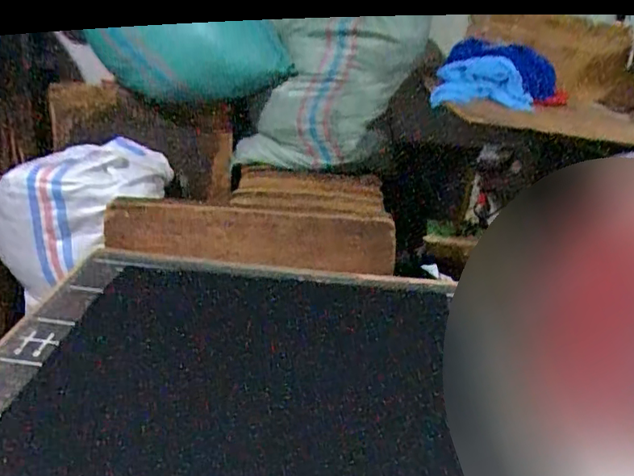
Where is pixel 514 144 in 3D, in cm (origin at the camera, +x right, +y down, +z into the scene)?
(59.8, -28.5, 167.7)

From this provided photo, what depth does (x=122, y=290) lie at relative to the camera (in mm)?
976

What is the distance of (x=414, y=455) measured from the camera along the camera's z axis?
927 mm

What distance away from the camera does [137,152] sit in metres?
1.780

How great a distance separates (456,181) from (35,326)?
1.380 metres

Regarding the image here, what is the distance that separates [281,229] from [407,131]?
55.9 centimetres

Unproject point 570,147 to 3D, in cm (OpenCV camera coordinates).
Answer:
(66.5, -23.8, 145.0)

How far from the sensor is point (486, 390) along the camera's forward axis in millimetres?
1984

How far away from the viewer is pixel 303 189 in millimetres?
1723

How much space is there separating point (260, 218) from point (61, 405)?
0.919 metres

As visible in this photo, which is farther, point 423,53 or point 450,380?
point 450,380

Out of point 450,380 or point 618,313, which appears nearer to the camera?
point 618,313

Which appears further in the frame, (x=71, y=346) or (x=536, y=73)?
(x=536, y=73)

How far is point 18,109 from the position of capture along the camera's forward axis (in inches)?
72.16

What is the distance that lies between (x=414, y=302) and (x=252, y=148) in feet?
2.881

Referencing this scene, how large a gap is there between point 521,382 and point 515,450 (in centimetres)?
32.1

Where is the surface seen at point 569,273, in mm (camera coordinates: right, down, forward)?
(766, 109, 1675)

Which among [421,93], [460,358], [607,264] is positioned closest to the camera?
[607,264]

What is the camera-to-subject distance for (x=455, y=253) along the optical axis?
6.602 ft

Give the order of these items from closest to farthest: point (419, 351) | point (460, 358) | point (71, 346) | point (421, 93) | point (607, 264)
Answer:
point (71, 346)
point (419, 351)
point (607, 264)
point (421, 93)
point (460, 358)

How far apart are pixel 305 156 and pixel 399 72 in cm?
37.6

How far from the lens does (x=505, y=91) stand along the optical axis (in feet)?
5.587

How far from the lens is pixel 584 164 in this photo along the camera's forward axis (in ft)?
4.805
